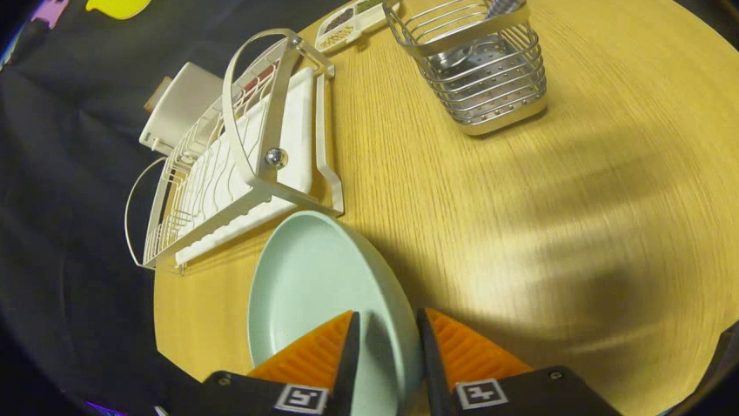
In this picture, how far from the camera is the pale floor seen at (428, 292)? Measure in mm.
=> This photo doesn't show any pale floor.
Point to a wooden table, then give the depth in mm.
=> (607, 207), 124 millimeters
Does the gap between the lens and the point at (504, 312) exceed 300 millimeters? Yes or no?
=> No.
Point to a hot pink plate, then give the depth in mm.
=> There isn't a hot pink plate in this view.
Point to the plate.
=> (311, 285)
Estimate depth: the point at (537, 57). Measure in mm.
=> Measured from the camera, the point at (537, 57) is 127 millimeters away.
